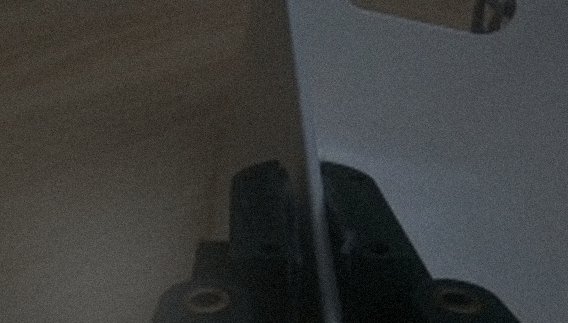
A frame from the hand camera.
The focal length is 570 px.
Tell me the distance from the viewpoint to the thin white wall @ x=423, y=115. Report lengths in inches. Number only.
12.0
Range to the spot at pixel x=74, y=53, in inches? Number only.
13.4
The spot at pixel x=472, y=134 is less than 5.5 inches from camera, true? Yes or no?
No
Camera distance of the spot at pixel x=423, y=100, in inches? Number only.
11.8
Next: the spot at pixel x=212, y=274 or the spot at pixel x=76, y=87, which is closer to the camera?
spot at pixel x=212, y=274
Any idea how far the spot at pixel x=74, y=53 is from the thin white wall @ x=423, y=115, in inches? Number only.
8.2
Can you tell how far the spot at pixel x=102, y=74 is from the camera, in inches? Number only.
13.1
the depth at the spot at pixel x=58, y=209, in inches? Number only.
10.0
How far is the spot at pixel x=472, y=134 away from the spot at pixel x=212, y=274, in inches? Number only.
10.0
